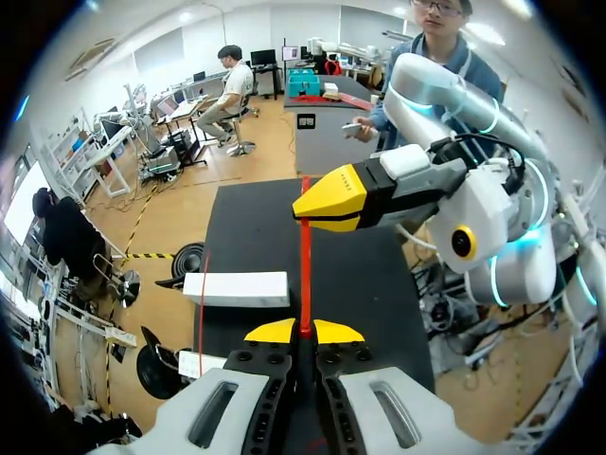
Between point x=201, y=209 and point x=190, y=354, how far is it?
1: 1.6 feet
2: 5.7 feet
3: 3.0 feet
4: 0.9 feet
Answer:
2
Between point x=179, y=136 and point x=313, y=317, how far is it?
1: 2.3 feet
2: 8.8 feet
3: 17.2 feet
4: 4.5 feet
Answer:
2
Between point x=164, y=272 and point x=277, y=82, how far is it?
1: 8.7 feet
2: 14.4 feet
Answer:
2
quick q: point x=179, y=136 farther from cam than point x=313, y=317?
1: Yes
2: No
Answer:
1
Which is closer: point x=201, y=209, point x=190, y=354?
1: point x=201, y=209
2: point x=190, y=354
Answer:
2
